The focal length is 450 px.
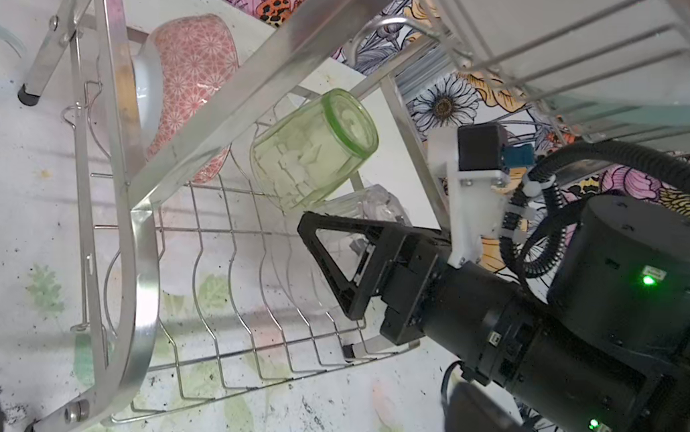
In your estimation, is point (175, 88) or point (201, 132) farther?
point (175, 88)

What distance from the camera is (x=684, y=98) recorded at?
0.550ft

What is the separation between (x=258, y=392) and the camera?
0.385 metres

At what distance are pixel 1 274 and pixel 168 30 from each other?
18.3cm

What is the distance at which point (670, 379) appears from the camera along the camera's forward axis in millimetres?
279

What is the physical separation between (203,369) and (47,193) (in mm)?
173

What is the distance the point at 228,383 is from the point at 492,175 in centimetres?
24.1

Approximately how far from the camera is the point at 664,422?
28.1cm

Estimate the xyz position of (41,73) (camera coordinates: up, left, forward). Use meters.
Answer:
(0.097, 0.222, 0.281)

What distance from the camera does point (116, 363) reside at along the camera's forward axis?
173mm

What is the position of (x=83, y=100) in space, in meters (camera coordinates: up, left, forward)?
(0.068, 0.167, 0.254)

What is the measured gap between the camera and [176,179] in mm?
166

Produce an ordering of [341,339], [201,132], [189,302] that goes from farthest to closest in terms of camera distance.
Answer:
[341,339], [189,302], [201,132]

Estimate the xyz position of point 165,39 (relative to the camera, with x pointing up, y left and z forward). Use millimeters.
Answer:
(106, 115, 264)

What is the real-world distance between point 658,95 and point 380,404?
1.321 feet

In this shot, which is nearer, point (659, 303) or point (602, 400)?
point (659, 303)

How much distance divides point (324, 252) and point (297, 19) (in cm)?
23.6

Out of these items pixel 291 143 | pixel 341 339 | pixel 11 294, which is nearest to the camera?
pixel 11 294

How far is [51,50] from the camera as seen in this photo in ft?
0.877

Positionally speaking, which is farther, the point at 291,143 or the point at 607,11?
the point at 291,143

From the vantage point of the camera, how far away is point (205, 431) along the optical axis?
0.333 meters

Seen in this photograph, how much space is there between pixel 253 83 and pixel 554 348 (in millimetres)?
239

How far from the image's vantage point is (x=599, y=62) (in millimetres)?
169
